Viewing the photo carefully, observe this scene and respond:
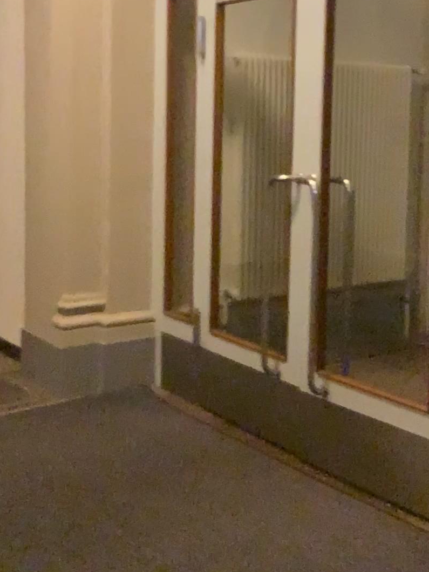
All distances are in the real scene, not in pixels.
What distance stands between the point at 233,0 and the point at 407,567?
8.64 ft

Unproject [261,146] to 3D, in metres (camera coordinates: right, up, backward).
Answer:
(0.23, 0.68, -4.19)

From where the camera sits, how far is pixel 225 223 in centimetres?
441

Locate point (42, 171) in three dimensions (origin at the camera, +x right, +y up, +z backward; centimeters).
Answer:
(-94, 63, -476)

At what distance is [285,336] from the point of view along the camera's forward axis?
12.9 feet

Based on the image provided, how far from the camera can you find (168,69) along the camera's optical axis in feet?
15.2

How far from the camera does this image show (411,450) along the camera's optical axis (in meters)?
3.36

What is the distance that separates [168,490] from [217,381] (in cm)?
97

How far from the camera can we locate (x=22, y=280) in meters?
4.93

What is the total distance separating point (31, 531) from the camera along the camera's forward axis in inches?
127

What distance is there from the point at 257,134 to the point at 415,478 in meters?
1.77

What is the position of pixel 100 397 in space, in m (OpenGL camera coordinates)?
(-0.60, -0.58, -4.69)

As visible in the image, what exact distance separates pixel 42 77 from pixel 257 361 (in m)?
1.94

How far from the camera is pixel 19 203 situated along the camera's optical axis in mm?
4852

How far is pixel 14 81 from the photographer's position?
4.77 meters

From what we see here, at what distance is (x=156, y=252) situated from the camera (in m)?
4.81
